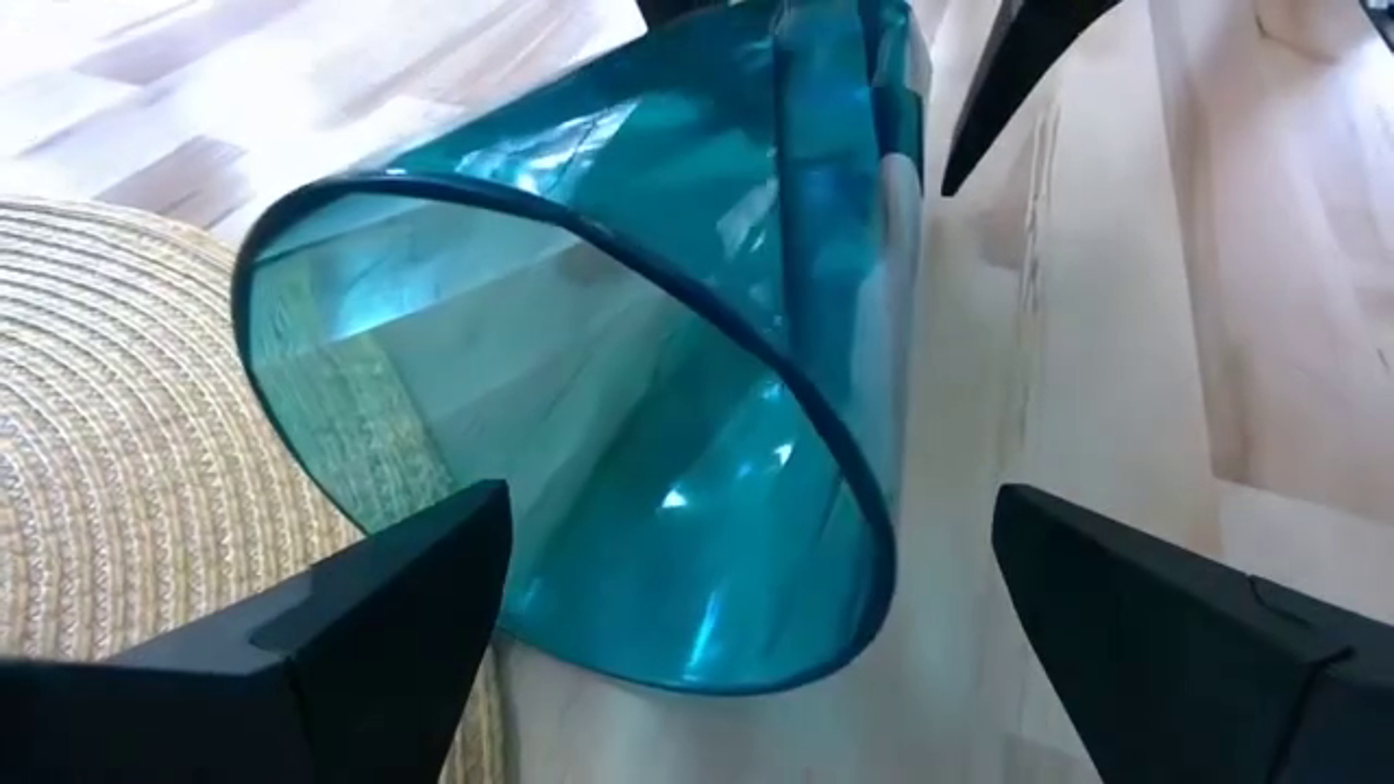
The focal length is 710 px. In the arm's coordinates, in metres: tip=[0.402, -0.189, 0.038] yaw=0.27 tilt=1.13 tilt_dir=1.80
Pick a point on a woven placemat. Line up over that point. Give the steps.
Woven placemat: at (166, 512)
Going straight down, the gripper lands at: (741, 611)
Error right in the image ≈ -0.115 m
Error up in the image ≈ 0.019 m
Image right, in the arm's axes = (cos(yaw), sin(yaw)) = (cos(0.27), sin(0.27)) = (0.964, 0.267)
Image up, in the arm's axes = (-sin(yaw), cos(yaw)) = (-0.267, 0.964)
Move = error right × image right + error up × image up = -0.115 × (0.964, 0.267) + 0.019 × (-0.267, 0.964) = (-0.116, -0.012) m
New position = tip + move = (0.402, -0.189) + (-0.116, -0.012) = (0.286, -0.201) m
Length of the move = √((-0.116)² + (-0.012)²) = 0.117 m
Already lined up (within 0.02 m)? 0.117 ≥ 0.02, so no
